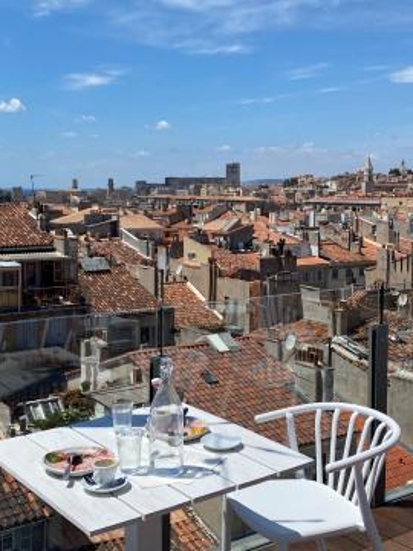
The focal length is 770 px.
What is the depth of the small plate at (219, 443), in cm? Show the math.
Opposite edges: (200, 440), (243, 446)
Physical size ≈ 12.0 cm
Size in the image = √((243 - 200)² + (446 - 440)²) = 43 px
Distance from the camera = focal length × physical size / size in the image = 770 × 12.0 / 43 = 214.9 cm
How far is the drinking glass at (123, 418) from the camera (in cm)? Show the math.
Opposite edges: (121, 399), (121, 432)
Physical size ≈ 9.3 cm
Size in the image = 432 - 399 = 33 px
Distance from the camera = focal length × physical size / size in the image = 770 × 9.3 / 33 = 217.0 cm
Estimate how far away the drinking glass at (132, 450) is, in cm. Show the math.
Opposite edges: (130, 427), (132, 474)
Physical size ≈ 12.5 cm
Size in the image = √((132 - 130)² + (474 - 427)²) = 47 px
Distance from the camera = focal length × physical size / size in the image = 770 × 12.5 / 47 = 204.8 cm
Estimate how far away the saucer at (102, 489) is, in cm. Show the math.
Opposite edges: (82, 484), (129, 485)
Physical size ≈ 11.3 cm
Size in the image = √((129 - 82)² + (485 - 484)²) = 47 px
Distance from the camera = focal length × physical size / size in the image = 770 × 11.3 / 47 = 185.1 cm
